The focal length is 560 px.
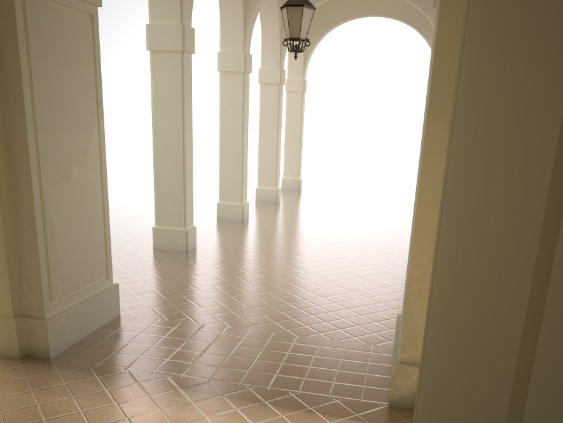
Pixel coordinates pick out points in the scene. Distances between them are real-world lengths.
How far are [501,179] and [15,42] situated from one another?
18.2 ft

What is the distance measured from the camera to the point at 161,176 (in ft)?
35.3

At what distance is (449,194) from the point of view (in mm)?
1342

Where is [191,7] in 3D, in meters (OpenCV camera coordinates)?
(-1.58, -3.54, 10.57)

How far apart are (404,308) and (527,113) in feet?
16.1

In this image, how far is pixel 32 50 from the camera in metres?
5.48

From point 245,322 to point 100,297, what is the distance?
1.80 metres

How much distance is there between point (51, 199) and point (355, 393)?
362 centimetres

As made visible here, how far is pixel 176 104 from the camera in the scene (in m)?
10.5

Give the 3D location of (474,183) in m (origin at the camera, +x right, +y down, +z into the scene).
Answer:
(0.30, -0.04, 0.88)

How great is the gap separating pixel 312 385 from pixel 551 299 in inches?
205

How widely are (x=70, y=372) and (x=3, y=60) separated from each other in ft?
9.70

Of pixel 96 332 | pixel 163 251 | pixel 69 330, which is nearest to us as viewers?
pixel 69 330

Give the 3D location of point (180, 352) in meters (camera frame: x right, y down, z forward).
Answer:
(-1.11, 1.54, 5.98)

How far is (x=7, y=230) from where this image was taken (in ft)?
18.3

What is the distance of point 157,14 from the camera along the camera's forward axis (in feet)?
34.0

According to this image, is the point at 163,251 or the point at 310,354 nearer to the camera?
the point at 310,354

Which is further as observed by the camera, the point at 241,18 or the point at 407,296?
the point at 241,18

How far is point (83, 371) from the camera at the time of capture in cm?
541

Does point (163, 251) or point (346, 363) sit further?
point (163, 251)

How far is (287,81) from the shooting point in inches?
847

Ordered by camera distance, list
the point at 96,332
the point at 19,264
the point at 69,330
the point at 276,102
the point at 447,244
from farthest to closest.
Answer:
the point at 276,102 > the point at 96,332 > the point at 69,330 > the point at 19,264 > the point at 447,244

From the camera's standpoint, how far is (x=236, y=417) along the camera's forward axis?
15.2ft
